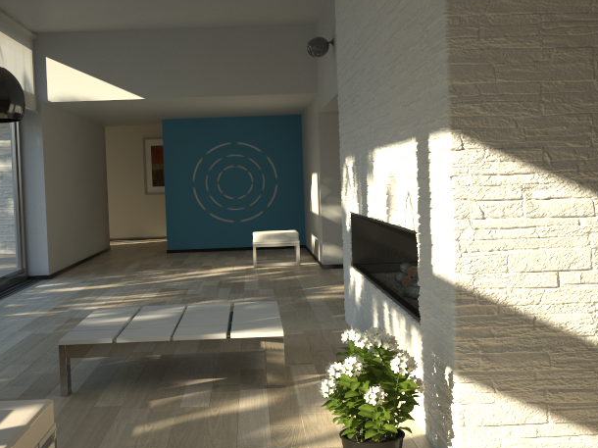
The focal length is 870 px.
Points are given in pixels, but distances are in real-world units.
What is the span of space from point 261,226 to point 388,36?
1004 centimetres

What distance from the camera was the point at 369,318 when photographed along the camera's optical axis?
18.2 ft

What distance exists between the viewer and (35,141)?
34.9 ft

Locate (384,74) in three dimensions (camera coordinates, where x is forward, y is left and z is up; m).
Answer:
(4.55, -0.45, 0.78)

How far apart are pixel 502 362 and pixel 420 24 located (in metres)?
1.40

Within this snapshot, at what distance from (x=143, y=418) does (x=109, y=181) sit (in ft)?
46.6

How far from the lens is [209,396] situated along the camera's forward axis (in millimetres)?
4589

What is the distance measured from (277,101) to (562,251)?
8.82m

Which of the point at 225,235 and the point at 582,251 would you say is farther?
the point at 225,235

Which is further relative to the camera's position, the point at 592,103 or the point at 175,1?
the point at 175,1

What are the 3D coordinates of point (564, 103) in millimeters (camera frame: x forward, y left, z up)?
(3171, -956, 436)

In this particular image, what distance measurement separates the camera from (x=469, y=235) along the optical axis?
10.4ft

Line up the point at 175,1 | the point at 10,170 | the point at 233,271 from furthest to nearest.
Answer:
the point at 233,271 > the point at 10,170 > the point at 175,1

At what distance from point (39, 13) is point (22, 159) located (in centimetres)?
204

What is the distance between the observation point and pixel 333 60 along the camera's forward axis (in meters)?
8.68

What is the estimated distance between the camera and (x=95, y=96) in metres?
10.7

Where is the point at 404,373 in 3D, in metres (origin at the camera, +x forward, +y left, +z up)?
(3.09, -0.37, -0.53)

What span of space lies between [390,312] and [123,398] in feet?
4.89

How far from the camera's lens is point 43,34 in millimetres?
10587

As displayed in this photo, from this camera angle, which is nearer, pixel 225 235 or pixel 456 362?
pixel 456 362

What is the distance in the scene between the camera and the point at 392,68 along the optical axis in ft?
14.2

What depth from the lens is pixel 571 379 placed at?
323 cm

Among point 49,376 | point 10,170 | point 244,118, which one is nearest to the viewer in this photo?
point 49,376
